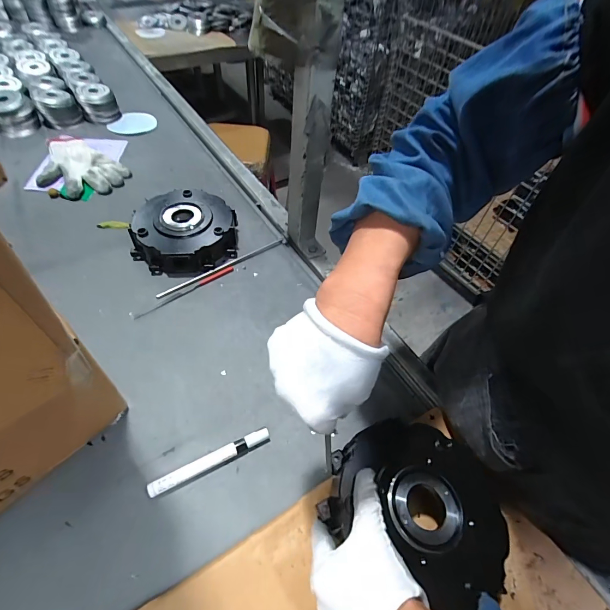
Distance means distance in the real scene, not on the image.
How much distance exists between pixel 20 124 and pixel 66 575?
90.1 centimetres

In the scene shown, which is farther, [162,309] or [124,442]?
[162,309]

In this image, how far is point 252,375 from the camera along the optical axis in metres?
0.487

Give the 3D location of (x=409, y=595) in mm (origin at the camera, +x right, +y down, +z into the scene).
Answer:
(81, 225, 268)

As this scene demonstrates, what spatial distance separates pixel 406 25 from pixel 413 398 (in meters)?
1.521

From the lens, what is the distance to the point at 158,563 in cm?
34.9

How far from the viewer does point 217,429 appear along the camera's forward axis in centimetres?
43.6

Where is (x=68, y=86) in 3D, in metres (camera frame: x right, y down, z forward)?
(-0.573, -0.529, 0.839)

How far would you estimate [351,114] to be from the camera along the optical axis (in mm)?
2084

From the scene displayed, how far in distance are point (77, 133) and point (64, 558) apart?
0.873 metres

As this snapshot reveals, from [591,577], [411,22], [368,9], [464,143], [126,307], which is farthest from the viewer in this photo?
[368,9]

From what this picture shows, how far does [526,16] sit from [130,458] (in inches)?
20.97

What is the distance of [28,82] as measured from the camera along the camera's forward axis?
31.99 inches

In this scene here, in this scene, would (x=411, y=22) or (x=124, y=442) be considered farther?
(x=411, y=22)

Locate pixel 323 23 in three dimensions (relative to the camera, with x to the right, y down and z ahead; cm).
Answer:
(2.1, -30.8, 37.8)

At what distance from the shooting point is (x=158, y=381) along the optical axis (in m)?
0.475

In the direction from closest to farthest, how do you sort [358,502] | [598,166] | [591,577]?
[598,166] < [358,502] < [591,577]

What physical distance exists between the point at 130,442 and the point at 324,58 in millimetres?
514

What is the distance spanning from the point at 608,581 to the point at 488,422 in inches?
8.56

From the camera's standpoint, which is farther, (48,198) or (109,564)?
(48,198)

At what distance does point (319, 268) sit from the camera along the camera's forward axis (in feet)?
2.006

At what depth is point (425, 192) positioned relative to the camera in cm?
26.0

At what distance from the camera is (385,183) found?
0.262 m
